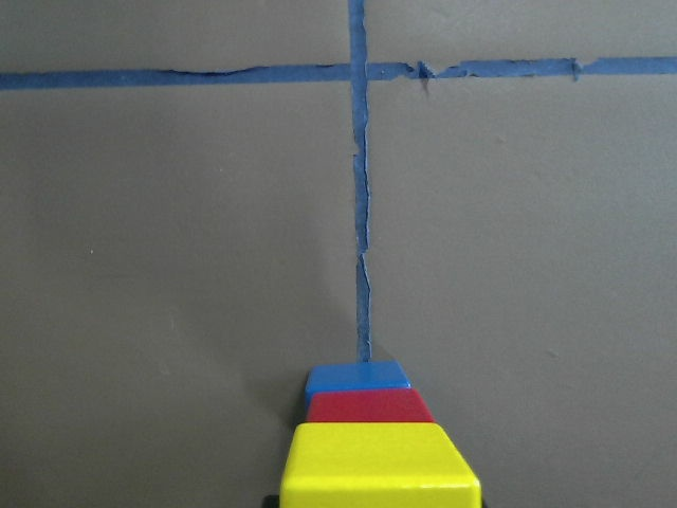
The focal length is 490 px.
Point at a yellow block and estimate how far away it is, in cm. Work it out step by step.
Position in the image: (342, 465)
Edges: (286, 465), (468, 465)
Size in pixels = 468 - 286 = 182 px
Actual size ~ 5.2 cm
Depth = focal length * actual size / size in pixels = 490 * 5.2 / 182 = 14.0 cm
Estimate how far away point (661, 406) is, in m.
0.28
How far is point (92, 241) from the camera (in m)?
0.28
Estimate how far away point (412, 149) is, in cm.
28.2
